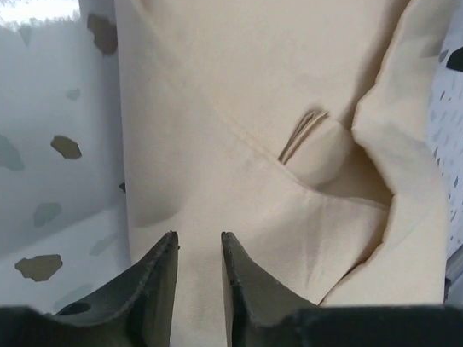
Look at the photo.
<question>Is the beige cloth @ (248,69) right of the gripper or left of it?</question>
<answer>right</answer>
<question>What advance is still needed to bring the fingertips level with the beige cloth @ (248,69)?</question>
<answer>0.09 m</answer>
